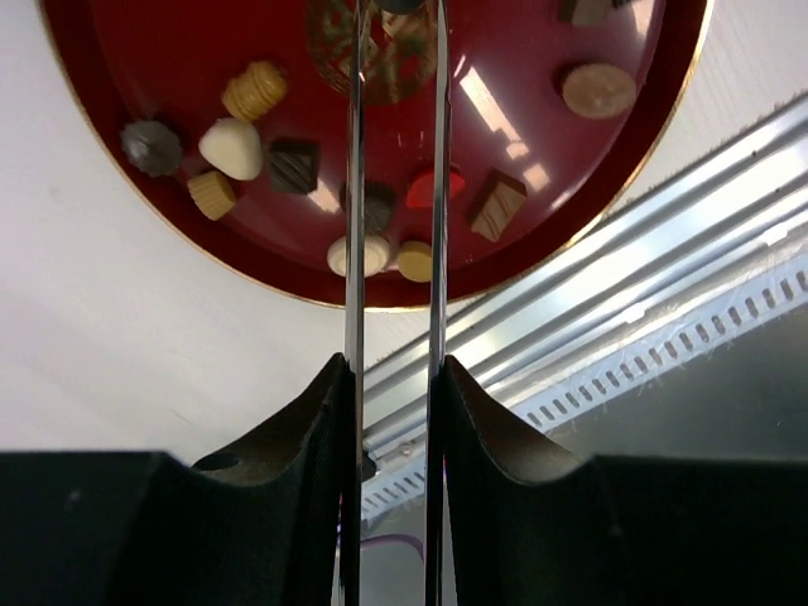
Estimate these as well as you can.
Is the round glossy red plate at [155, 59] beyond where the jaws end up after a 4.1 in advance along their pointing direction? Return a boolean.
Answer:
True
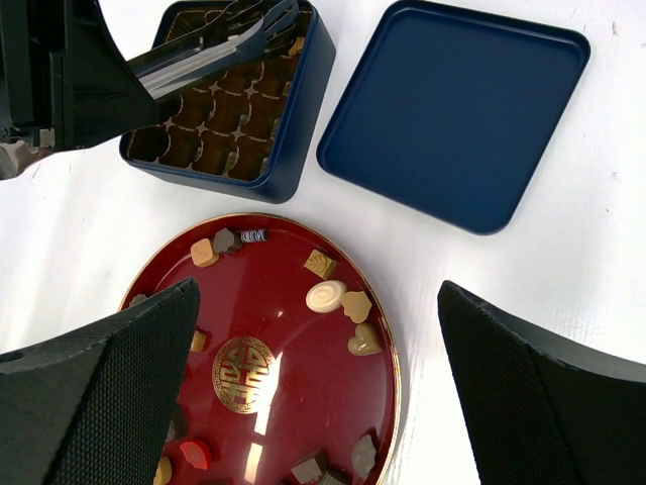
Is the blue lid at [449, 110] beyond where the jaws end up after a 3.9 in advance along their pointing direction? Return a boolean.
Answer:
True
